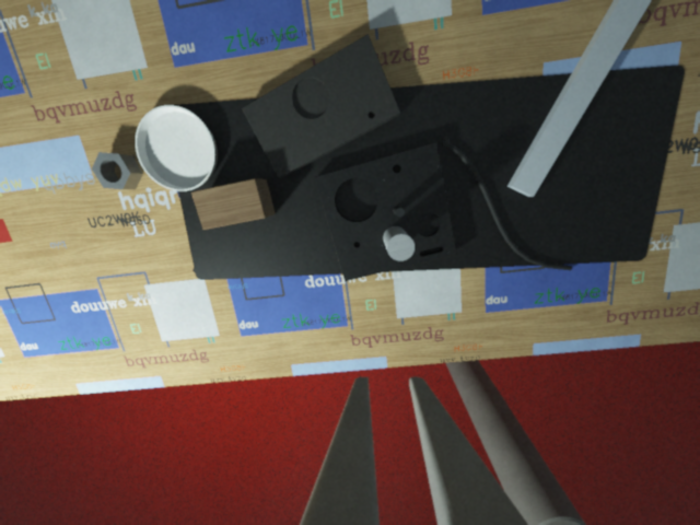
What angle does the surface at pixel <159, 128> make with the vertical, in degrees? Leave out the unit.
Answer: 90
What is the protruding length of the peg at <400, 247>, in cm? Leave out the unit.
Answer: 6
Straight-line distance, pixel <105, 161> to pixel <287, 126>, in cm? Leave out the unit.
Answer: 21
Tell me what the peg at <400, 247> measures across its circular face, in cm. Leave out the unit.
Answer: 3
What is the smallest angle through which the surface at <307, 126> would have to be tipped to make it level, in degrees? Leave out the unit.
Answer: 0
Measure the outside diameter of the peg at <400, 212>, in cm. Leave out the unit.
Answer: 1
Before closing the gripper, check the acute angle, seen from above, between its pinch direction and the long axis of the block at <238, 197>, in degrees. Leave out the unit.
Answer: 11
